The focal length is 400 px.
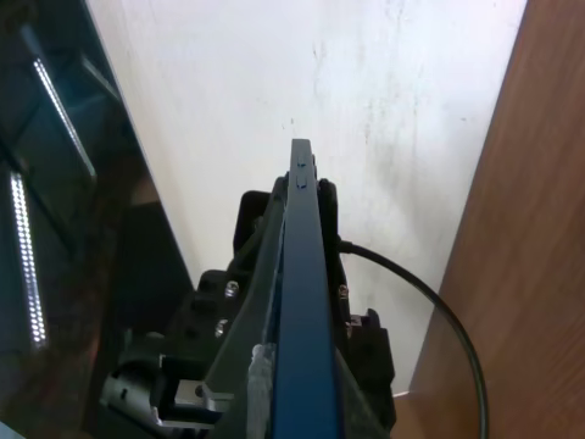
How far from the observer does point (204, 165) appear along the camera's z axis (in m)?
0.419

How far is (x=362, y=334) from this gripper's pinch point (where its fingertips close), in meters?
0.097

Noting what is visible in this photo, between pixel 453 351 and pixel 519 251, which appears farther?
pixel 453 351

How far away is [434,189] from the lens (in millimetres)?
495

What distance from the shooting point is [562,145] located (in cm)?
34.4

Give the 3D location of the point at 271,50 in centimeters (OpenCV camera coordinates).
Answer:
(-1.9, -14.9, 34.9)

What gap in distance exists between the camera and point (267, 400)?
65mm

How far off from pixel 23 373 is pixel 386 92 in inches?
100.56

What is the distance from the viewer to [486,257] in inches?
19.59

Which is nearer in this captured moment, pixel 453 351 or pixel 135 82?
pixel 135 82

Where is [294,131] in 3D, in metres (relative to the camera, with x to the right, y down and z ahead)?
(0.002, -0.091, 0.407)

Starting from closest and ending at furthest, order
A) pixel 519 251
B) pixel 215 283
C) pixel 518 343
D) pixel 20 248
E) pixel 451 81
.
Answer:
pixel 215 283
pixel 451 81
pixel 519 251
pixel 518 343
pixel 20 248

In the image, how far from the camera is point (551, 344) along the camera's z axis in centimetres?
40.0

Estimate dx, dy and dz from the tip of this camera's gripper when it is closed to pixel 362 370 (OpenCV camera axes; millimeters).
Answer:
(27, 31, 76)

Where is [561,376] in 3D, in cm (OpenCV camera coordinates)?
(27.7, 16.1, 39.3)

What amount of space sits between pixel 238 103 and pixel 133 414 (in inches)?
10.61

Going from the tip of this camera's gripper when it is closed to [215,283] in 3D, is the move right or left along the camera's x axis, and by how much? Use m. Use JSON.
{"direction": "left", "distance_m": 0.042}

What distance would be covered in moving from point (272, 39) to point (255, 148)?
110 millimetres

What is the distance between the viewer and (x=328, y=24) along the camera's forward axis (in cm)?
34.2

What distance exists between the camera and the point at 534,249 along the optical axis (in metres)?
0.405

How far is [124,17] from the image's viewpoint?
12.42 inches

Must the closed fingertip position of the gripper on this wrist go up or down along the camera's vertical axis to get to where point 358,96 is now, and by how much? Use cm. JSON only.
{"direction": "up", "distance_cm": 15.7}

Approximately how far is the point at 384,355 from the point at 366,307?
0.482 metres

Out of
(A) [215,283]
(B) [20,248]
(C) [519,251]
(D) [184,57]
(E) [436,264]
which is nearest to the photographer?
(A) [215,283]

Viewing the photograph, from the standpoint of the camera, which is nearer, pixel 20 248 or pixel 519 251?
pixel 519 251

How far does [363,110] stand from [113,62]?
0.234 metres

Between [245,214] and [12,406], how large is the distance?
107.95 inches
